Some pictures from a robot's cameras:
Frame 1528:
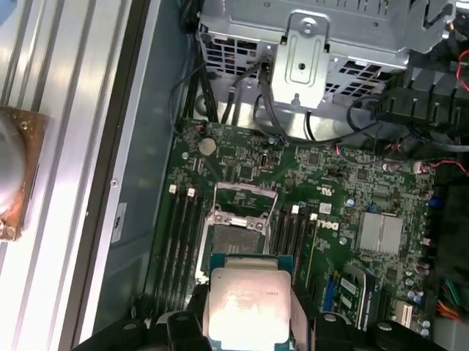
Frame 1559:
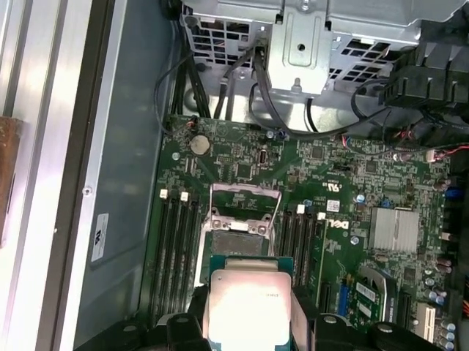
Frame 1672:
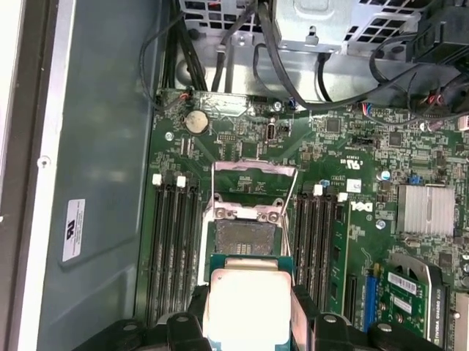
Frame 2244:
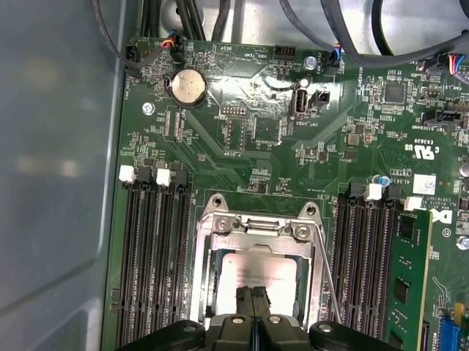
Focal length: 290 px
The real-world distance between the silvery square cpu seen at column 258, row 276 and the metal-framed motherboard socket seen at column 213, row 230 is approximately 3.6 centimeters.
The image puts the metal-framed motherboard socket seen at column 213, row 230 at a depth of 16.9 centimeters.
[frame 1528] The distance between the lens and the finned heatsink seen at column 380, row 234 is 32.0 centimeters.
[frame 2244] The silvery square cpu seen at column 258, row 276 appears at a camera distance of 16.4 centimeters.
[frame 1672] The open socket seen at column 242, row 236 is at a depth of 25.4 centimeters.
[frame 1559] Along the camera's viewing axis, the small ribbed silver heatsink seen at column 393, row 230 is 29.0 centimeters out.
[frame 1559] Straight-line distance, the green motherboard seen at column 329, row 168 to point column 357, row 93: 9.6 centimeters.
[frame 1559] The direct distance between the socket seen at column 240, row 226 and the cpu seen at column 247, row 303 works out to 14.5 centimeters.
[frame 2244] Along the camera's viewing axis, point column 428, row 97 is 17.2 centimeters out.
